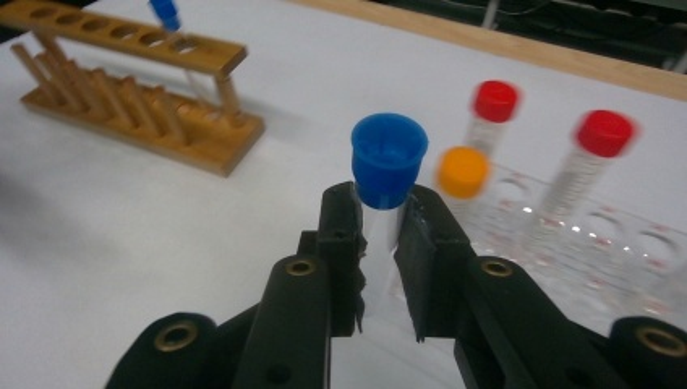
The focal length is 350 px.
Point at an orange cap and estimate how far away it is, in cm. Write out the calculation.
Pixel: (464, 166)
Edge pixels: (453, 194), (472, 148)
Size in the image = sqrt((472 - 453)**2 + (194 - 148)**2) = 50 px
Physical size ~ 2.2 cm
Depth = focal length * physical size / size in the image = 350 * 2.2 / 50 = 15.4 cm
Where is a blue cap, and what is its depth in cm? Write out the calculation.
Pixel: (388, 138)
Edge pixels: (352, 161), (420, 161)
Size in the image = 420 - 352 = 68 px
Physical size ~ 1.3 cm
Depth = focal length * physical size / size in the image = 350 * 1.3 / 68 = 6.7 cm
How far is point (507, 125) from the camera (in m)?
0.34
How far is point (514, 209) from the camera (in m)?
0.19
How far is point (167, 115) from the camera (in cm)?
27.8
